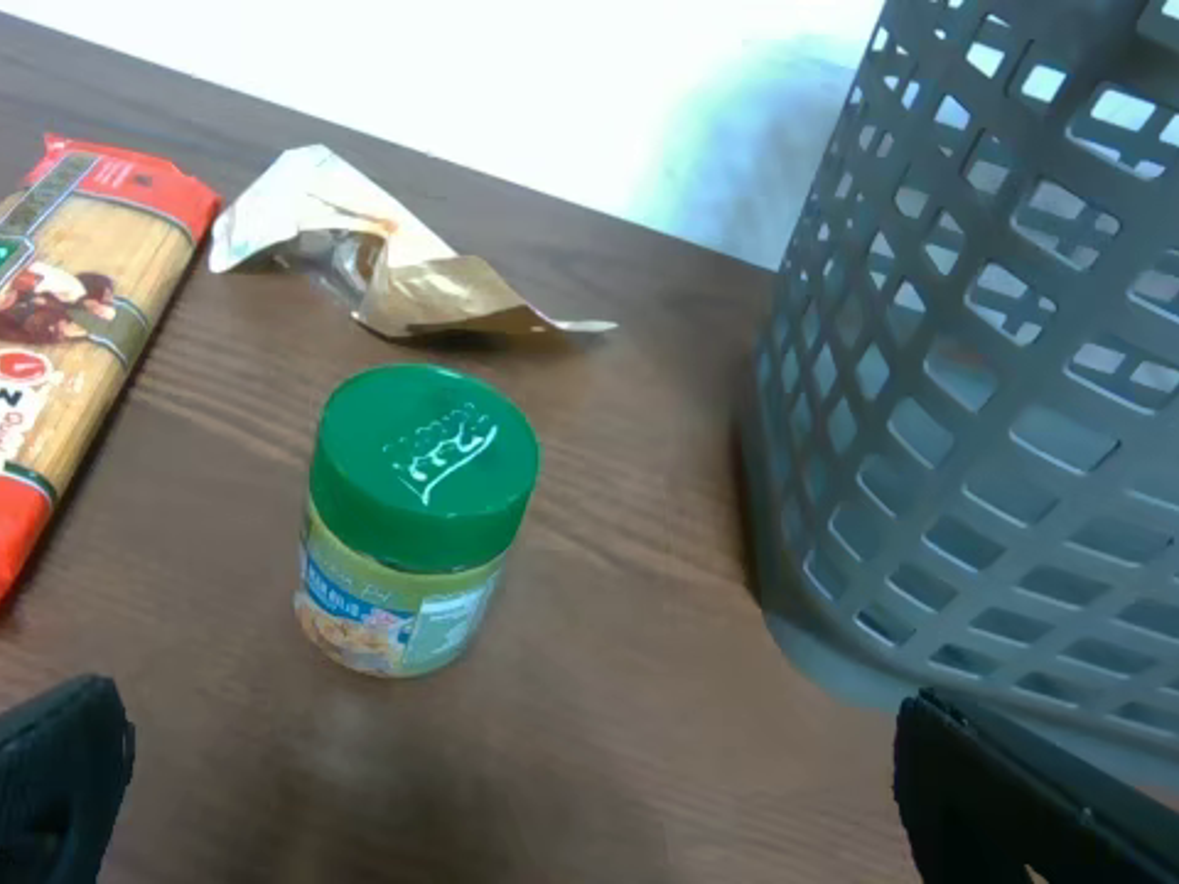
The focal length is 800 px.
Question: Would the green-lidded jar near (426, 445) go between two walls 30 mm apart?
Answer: no

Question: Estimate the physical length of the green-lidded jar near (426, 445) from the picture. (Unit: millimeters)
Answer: about 101 mm

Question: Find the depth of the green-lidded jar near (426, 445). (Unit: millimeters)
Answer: about 228 mm

